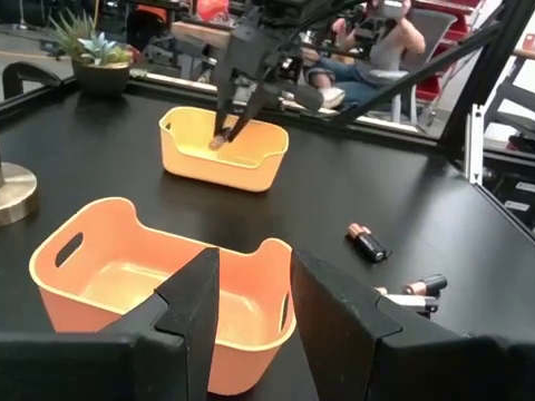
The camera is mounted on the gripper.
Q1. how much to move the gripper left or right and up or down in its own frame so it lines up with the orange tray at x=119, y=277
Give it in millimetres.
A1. You'd move 91mm to the left and 94mm down.

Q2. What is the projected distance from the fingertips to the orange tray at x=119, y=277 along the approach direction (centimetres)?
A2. 15.0cm forward.

